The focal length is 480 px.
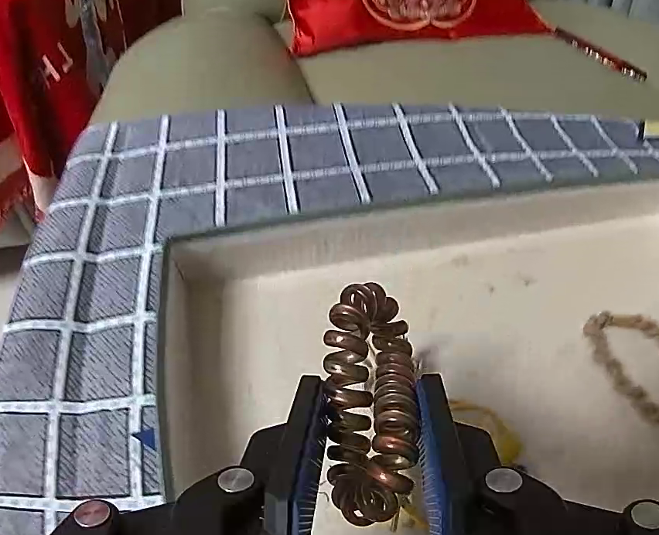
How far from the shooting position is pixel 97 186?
0.263 m

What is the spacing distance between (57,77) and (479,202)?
1.967 feet

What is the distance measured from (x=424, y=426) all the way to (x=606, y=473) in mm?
107

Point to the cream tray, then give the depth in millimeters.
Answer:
(244, 295), 209 millimeters

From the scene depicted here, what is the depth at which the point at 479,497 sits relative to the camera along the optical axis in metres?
0.074

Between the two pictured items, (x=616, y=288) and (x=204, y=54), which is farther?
(x=204, y=54)

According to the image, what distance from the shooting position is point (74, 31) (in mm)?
579

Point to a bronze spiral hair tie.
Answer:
(369, 396)

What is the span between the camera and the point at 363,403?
0.118m

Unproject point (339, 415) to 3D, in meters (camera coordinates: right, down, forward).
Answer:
(0.002, 0.037, 0.117)

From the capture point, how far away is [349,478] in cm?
10.8

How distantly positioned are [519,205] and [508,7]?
1.960 feet

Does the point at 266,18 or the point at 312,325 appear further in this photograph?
the point at 266,18

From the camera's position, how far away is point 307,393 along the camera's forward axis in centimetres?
11.2

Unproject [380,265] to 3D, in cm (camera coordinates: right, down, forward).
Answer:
(2.4, -0.1, 21.8)

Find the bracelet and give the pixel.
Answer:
[638,365]

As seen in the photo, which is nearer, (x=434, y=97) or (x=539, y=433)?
(x=539, y=433)

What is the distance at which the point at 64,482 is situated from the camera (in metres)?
0.154

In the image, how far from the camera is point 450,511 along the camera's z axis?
0.237 feet

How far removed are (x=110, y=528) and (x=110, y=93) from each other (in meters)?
0.480
